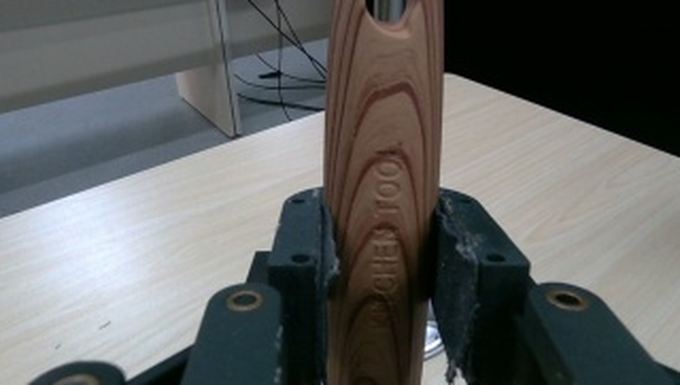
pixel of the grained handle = (x=383, y=203)
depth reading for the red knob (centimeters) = red knob not visible
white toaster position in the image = not found
